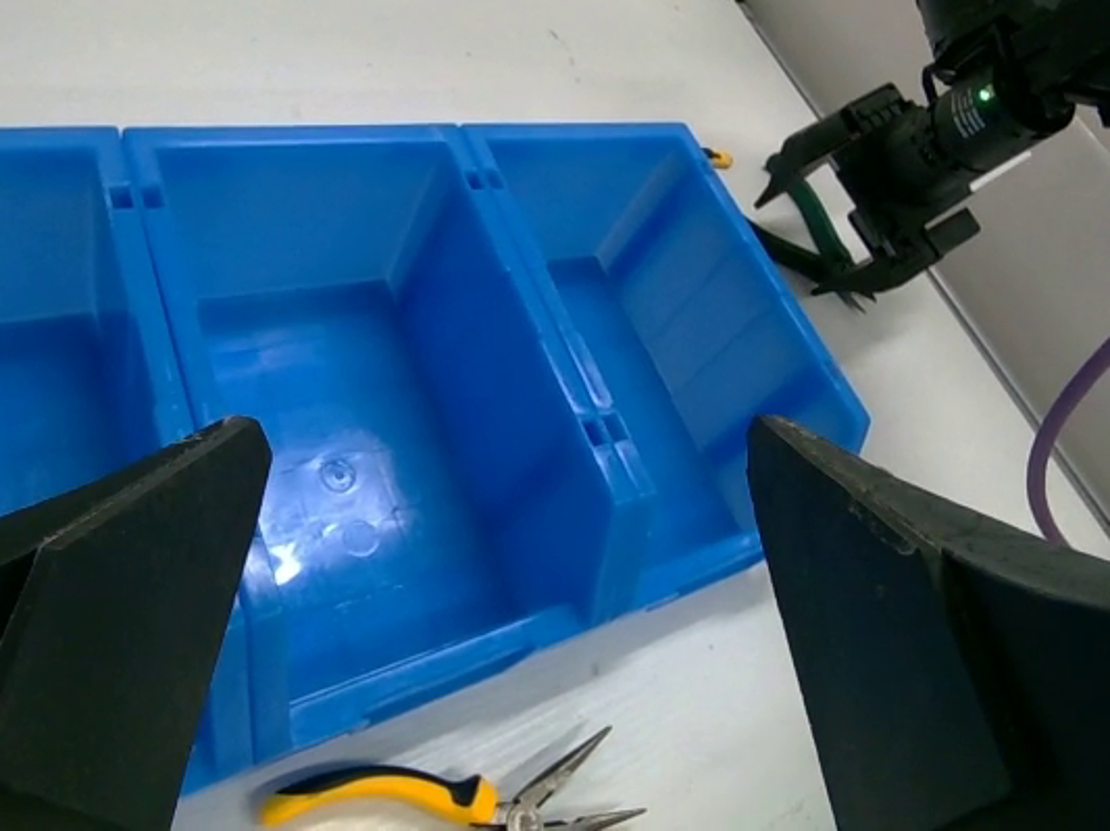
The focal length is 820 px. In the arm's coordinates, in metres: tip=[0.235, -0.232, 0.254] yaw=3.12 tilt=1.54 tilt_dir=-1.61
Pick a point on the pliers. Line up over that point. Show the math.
Pliers: at (469, 800)
Where the gripper would land: (309, 689)
Offset right in the image ≈ 0.074 m
Offset up in the image ≈ -0.028 m
Image right, in the arm's axes = (cos(yaw), sin(yaw)) = (cos(3.12), sin(3.12)) = (-1.000, 0.022)
Image up, in the arm's axes = (-sin(yaw), cos(yaw)) = (-0.022, -1.000)
Move = offset right * image right + offset up * image up = 0.074 * (-1.000, 0.022) + (-0.028) * (-0.022, -1.000) = (-0.073, 0.030) m
Goal = tip + move = (0.235, -0.232) + (-0.073, 0.030) = (0.162, -0.202) m
Length of the move = sqrt((-0.073)^2 + 0.030^2) = 0.079 m
Already lined up (within 0.02 m)? 0.079 >= 0.02, so no
